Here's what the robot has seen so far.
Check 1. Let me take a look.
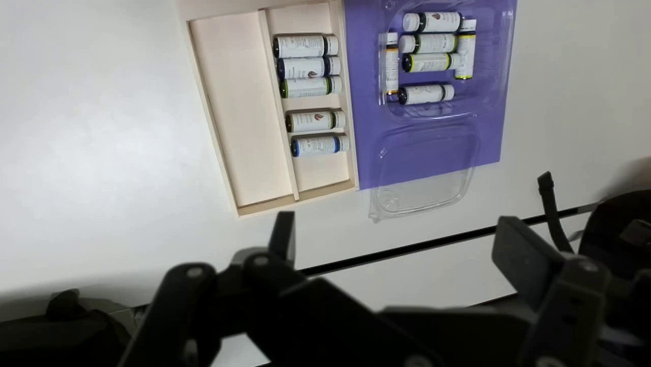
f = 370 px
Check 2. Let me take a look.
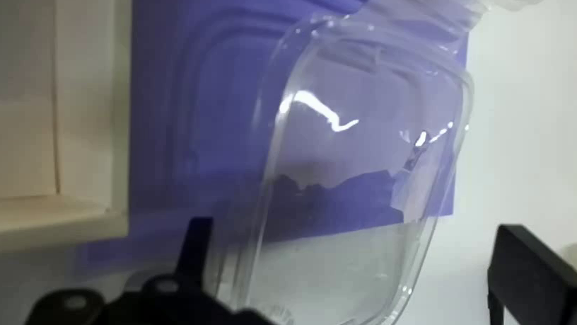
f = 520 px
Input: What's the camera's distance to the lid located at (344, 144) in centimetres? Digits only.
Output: 24.0
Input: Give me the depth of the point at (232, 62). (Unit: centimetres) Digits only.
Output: 18.1
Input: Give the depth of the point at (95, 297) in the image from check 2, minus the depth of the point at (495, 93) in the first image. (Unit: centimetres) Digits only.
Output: -46.9
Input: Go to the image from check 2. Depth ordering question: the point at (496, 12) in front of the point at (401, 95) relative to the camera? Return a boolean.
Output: false
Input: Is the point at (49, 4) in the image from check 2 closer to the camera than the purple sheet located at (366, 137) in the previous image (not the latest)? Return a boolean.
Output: true
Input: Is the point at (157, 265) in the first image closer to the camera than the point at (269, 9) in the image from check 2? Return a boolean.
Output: false
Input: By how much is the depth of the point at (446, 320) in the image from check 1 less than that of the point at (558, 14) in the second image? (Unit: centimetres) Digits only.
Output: 41.4
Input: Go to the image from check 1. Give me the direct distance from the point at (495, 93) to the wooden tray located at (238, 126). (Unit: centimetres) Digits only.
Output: 39.1
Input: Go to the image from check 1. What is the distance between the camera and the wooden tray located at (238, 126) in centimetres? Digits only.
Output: 47.7
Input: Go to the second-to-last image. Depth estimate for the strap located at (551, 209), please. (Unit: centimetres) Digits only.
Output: 70.2
